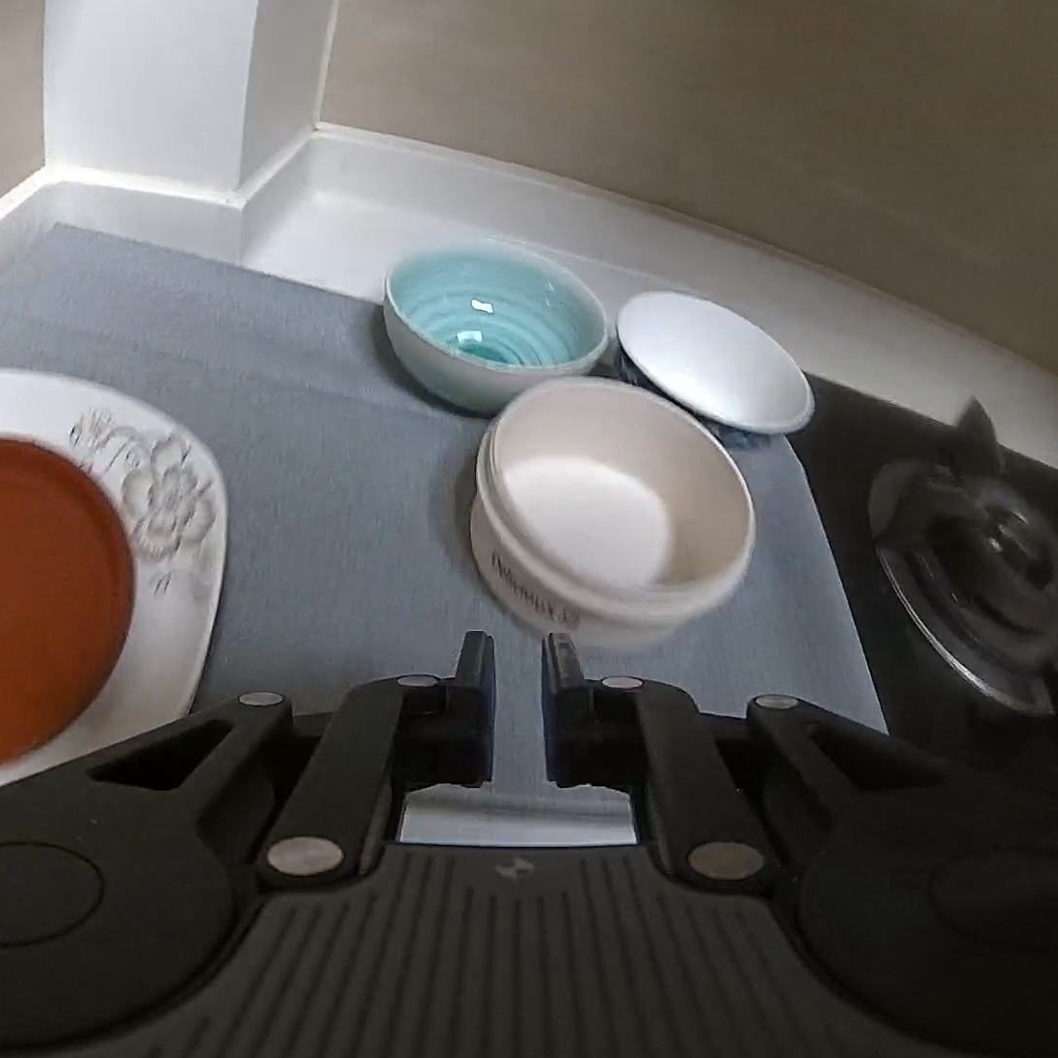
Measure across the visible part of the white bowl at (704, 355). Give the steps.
Physical size: about 12.0 cm
Edge pixels: (625, 305), (807, 421)
Apparent size = sqrt((807 - 625)^2 + (421 - 305)^2) = 216 px
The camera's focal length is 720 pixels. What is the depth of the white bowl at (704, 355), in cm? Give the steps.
Distance from the camera = focal length * physical size / apparent size = 720 * 12.0 / 216 = 40.0 cm
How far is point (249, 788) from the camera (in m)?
0.075
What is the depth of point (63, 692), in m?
0.196
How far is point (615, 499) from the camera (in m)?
0.362
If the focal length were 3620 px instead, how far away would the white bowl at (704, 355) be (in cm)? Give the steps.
Distance from the camera = focal length * physical size / apparent size = 3620 * 12.0 / 216 = 201.1 cm
